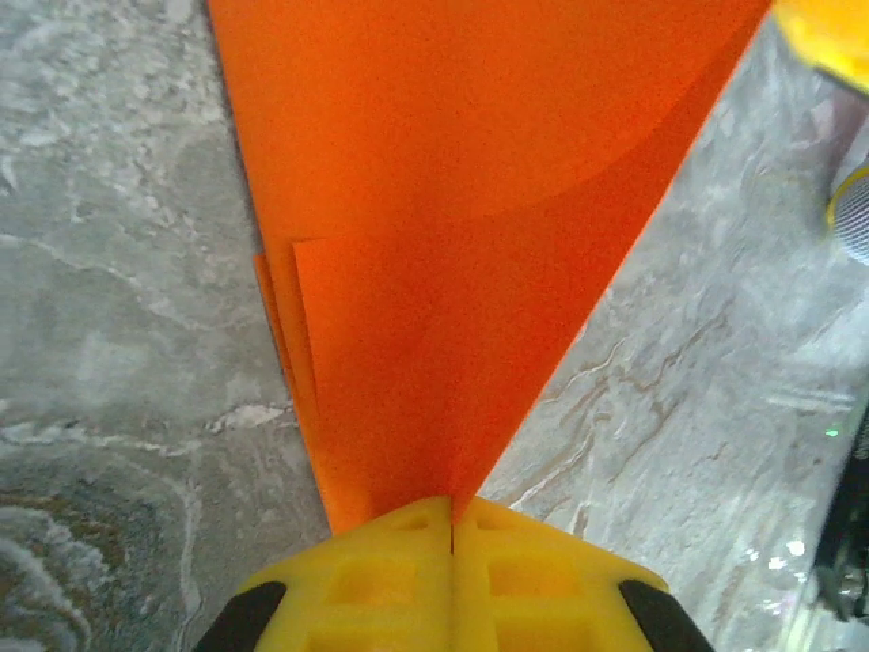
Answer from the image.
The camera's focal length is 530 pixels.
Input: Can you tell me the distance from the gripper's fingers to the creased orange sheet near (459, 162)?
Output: Close to 6.7 cm.
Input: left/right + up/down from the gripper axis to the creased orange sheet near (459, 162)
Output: Move 0.2 cm to the right and 5.6 cm up.
